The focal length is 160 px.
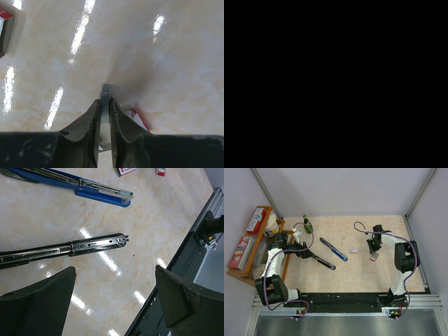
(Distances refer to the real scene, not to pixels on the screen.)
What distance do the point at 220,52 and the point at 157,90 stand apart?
0.178 ft

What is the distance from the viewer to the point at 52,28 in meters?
0.12

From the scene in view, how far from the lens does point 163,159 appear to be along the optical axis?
3.2 centimetres

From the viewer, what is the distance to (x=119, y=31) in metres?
0.12

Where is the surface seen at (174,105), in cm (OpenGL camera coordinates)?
(5.8, -2.0, -14.7)

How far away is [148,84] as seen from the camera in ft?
0.45

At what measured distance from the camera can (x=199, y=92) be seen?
13.7cm

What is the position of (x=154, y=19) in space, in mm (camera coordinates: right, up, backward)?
(30, 44, -109)

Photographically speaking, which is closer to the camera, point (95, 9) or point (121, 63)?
point (95, 9)

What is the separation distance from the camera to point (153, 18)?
0.357 feet

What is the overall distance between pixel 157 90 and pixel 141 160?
0.353 ft

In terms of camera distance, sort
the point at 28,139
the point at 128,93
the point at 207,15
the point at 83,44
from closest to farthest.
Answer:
the point at 28,139, the point at 207,15, the point at 83,44, the point at 128,93

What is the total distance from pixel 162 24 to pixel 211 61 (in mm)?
48

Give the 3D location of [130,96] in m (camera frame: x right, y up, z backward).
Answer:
(0.017, -0.011, -0.147)

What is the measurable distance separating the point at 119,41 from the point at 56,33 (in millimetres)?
50

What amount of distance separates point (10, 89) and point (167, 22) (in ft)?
0.52

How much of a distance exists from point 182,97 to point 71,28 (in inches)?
4.32

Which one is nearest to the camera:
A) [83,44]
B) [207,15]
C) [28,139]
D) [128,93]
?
[28,139]

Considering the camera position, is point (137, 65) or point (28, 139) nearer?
point (28, 139)

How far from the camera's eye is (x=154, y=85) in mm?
138

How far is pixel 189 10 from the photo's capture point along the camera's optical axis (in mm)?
104

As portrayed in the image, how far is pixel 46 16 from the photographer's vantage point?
0.12 m

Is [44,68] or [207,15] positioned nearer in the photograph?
[207,15]
